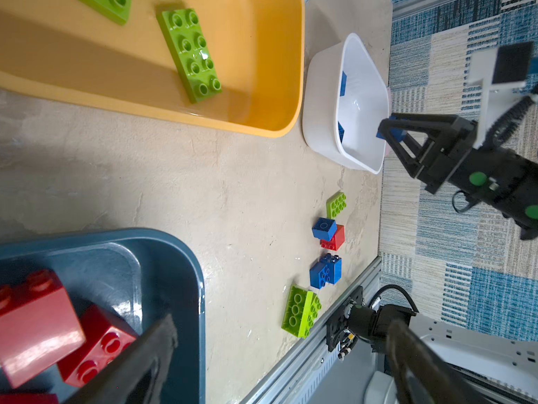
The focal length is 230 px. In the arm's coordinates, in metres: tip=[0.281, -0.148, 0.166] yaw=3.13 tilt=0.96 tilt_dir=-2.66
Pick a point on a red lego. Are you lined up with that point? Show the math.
Red lego: pixel (27, 321)
Spot straight below the gripper: (142, 262)
Offset right in the picture ≈ -0.063 m
Offset up in the picture ≈ -0.009 m
Picture right, in the arm's axes = (cos(yaw), sin(yaw)) = (cos(3.13), sin(3.13)) = (-1.000, 0.012)
Picture up, in the arm's axes = (-sin(yaw), cos(yaw)) = (-0.012, -1.000)
Move = offset right * picture right + offset up * picture up = -0.063 * (-1.000, 0.012) + (-0.009) * (-0.012, -1.000) = (0.063, 0.008) m
Target = tip + move = (0.281, -0.148) + (0.063, 0.008) = (0.344, -0.140) m
Distance to move = sqrt(0.063^2 + 0.008^2) = 0.064 m
Lined up (within 0.02 m)? 0.064 >= 0.02, so no
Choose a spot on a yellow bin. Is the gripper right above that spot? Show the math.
Yellow bin: pixel (41, 47)
Spot straight below the gripper: (142, 262)
Offset right in the picture ≈ -0.049 m
Offset up in the picture ≈ 0.130 m
Picture right, in the arm's axes = (cos(yaw), sin(yaw)) = (cos(3.13), sin(3.13)) = (-1.000, 0.012)
Picture up, in the arm's axes = (-sin(yaw), cos(yaw)) = (-0.012, -1.000)
Move = offset right * picture right + offset up * picture up = -0.049 * (-1.000, 0.012) + 0.130 * (-0.012, -1.000) = (0.047, -0.131) m
Target = tip + move = (0.281, -0.148) + (0.047, -0.131) = (0.328, -0.279) m
Distance to move = sqrt(0.047^2 + (-0.131)^2) = 0.139 m
Lined up (within 0.02 m)? 0.139 >= 0.02, so no
